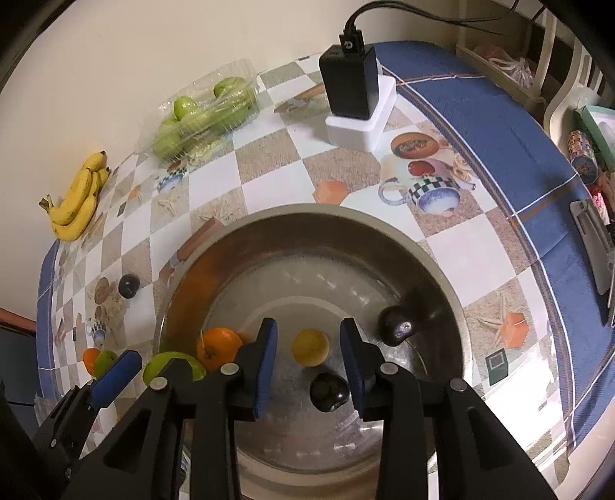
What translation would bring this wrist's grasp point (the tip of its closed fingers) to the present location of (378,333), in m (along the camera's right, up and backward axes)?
(0.050, -0.012, -0.027)

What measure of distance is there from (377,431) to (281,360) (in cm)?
9.2

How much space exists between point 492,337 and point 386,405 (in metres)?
0.13

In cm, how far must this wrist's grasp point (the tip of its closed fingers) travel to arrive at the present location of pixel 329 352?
4.5

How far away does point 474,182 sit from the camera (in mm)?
169

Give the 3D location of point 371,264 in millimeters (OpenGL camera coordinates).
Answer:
(47, 0, -164)

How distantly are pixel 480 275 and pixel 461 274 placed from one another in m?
0.02

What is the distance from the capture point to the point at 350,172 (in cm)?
20.2

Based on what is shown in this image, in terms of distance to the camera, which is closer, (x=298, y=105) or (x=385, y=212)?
(x=385, y=212)

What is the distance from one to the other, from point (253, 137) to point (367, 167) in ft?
0.47

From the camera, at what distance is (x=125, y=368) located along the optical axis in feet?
0.39

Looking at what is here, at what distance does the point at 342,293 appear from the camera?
17.1cm

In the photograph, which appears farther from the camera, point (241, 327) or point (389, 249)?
point (241, 327)

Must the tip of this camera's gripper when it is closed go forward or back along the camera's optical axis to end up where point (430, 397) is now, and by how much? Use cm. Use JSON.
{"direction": "back", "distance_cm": 6.4}

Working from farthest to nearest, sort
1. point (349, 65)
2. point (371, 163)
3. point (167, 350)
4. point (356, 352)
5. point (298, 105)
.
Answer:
point (298, 105) → point (371, 163) → point (167, 350) → point (349, 65) → point (356, 352)

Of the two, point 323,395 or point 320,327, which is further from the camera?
point 320,327

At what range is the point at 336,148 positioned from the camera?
21.5 cm

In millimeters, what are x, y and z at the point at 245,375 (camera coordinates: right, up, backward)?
(-22, -40, -77)

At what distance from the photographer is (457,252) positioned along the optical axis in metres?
0.16

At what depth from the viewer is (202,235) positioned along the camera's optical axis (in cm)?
22.0

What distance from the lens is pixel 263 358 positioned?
8.8 cm

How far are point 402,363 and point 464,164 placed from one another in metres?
0.19

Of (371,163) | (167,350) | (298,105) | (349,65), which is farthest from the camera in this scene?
(298,105)

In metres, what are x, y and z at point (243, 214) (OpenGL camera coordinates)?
(-0.060, 0.047, -0.215)

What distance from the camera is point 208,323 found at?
187 millimetres

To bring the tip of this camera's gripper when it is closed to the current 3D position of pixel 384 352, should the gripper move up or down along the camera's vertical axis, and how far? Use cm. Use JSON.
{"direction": "down", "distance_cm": 2.5}

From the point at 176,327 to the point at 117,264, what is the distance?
176mm
